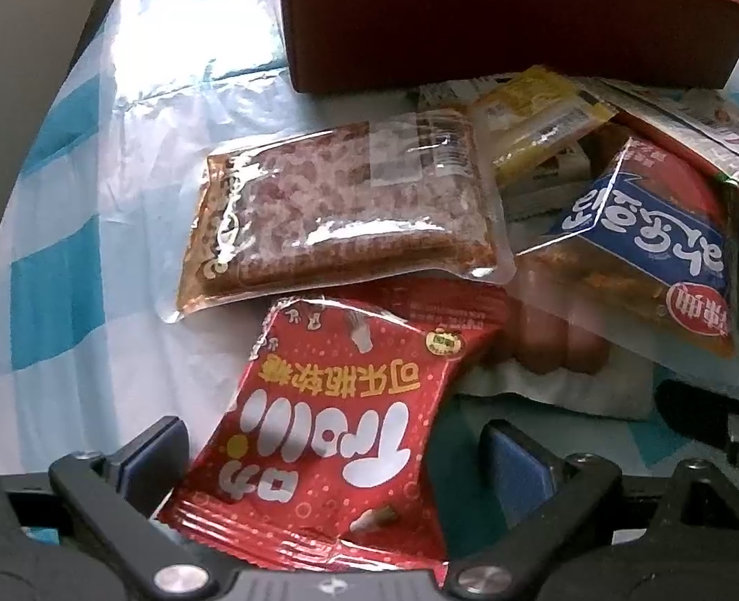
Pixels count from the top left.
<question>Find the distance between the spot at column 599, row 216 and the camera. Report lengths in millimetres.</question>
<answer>162 mm</answer>
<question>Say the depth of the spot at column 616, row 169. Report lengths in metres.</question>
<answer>0.172 m</answer>
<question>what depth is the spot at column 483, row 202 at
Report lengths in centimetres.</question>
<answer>16.4 cm</answer>
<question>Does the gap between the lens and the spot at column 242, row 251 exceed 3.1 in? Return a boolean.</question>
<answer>true</answer>
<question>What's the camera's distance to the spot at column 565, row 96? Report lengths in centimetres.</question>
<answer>19.1 cm</answer>
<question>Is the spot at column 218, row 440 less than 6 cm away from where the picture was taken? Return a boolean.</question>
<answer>false</answer>
